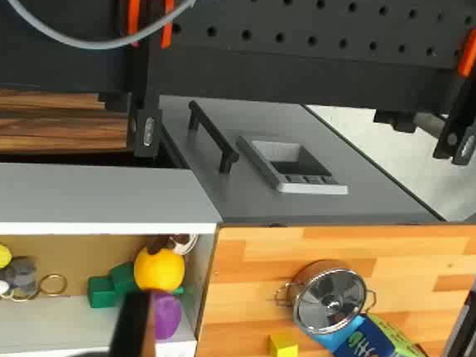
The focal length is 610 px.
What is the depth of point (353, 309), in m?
0.772
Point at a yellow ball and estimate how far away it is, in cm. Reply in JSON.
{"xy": [157, 267], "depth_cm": 74.8}
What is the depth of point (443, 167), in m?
1.477
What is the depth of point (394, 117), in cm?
54.8
